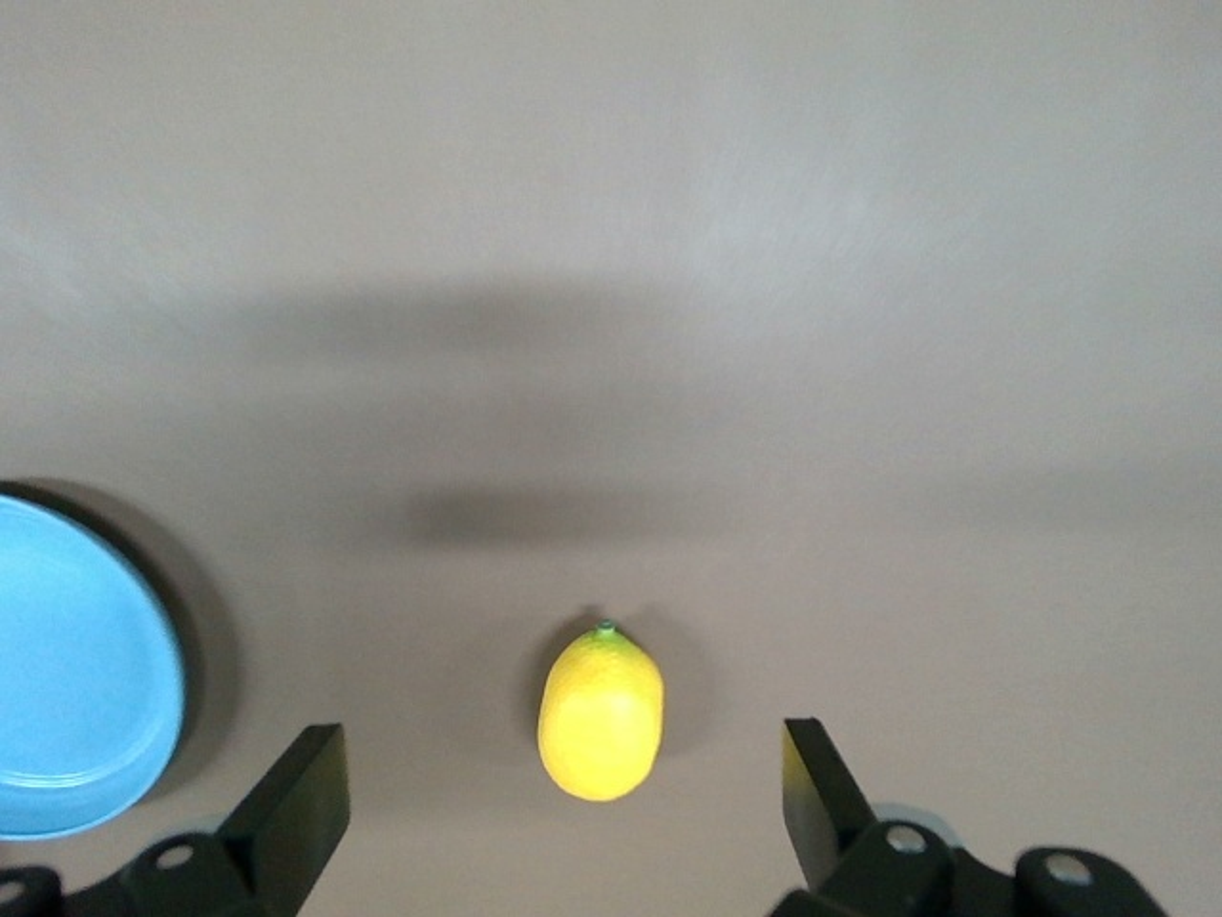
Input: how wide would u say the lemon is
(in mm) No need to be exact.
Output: 61
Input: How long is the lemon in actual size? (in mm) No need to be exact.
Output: 88
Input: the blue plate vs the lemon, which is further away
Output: blue plate
